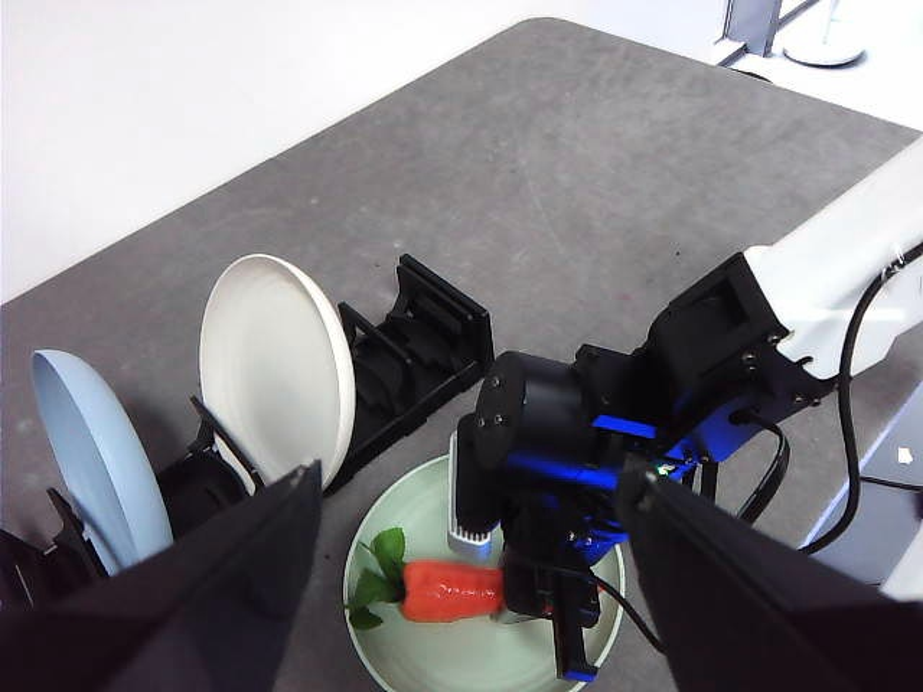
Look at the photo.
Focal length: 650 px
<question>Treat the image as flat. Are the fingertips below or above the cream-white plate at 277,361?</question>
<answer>below</answer>
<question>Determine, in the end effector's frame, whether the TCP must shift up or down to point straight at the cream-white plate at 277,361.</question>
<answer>down</answer>
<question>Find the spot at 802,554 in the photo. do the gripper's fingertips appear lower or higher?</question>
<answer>higher</answer>
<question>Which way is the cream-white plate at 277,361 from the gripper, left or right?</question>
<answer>left</answer>
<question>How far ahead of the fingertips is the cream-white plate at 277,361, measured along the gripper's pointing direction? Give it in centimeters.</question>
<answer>38.5 centimeters</answer>
